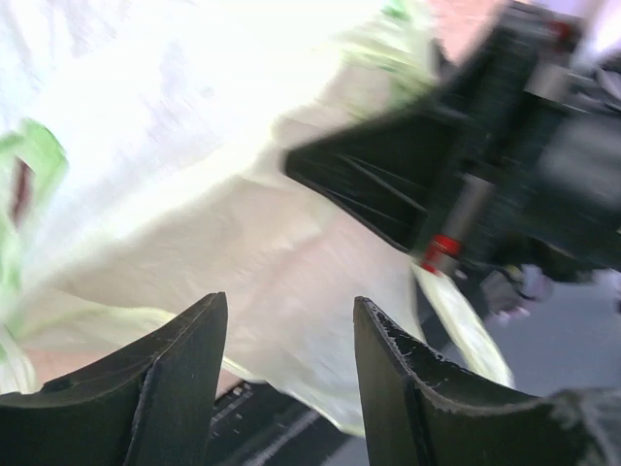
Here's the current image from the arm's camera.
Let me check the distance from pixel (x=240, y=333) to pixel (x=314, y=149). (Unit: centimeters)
Approximately 19.2 cm.
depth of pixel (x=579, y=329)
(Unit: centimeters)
Around 63.7 cm.
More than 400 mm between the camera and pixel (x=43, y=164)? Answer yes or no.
no
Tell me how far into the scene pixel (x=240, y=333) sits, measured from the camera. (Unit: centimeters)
Its depth is about 33.8 cm.
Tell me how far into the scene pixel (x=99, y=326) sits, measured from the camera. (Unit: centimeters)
Looks like 28.8 cm.
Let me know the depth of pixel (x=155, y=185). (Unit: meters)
About 0.309 m from the camera.
